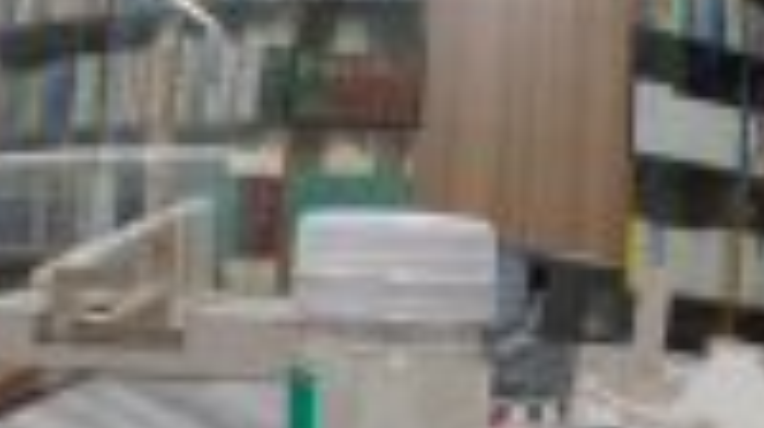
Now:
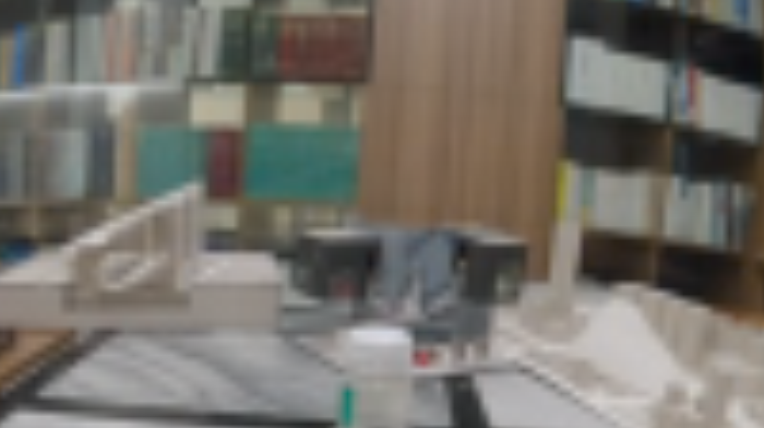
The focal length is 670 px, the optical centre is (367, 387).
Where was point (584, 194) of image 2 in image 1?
[654, 254]
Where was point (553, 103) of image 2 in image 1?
[620, 151]
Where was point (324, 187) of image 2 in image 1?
hidden
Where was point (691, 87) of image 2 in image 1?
[762, 135]
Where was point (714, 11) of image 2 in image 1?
out of view
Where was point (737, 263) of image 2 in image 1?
out of view
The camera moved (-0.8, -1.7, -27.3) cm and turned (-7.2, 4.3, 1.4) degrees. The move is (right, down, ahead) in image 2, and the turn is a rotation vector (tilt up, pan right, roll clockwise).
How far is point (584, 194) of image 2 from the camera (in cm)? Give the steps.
Match in image 1: (654, 254)
Lens distortion: too large to triangulate
Depth by eye ≈ 248.1 cm
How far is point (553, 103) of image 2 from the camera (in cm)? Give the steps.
Match in image 1: (620, 151)
Lens distortion: too large to triangulate
Depth by eye ≈ 235.0 cm
